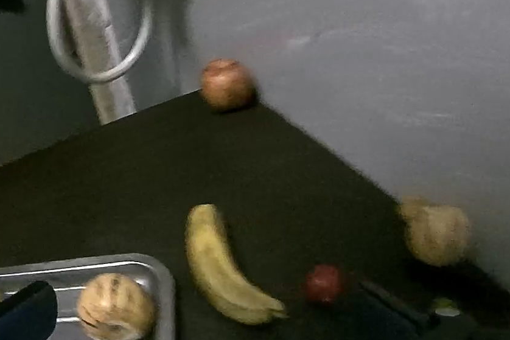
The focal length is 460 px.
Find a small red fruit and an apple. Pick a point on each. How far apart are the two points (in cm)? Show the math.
Small red fruit: pixel (326, 284), depth ≈ 31.0 cm
Apple: pixel (227, 84), depth ≈ 53.2 cm
Difference across the image ≈ 19.5 cm
Depth difference = 53.2 − 31.0 = 22.2 cm
Distance = √(difference across the image² + depth difference²) = √(19.5² + 22.2²) = 29.5 cm
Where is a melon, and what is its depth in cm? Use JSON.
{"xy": [116, 308], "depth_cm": 29.4}
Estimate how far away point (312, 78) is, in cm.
45.5
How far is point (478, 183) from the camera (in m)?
0.30
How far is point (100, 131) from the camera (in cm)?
57.5
